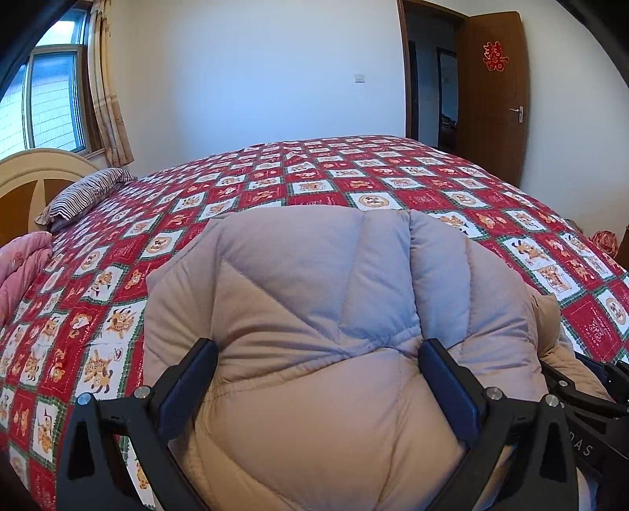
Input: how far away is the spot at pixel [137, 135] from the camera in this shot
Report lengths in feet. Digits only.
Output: 4
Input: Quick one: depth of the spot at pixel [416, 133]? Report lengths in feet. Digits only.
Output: 10
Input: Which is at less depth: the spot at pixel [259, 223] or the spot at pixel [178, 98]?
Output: spot at pixel [259, 223]
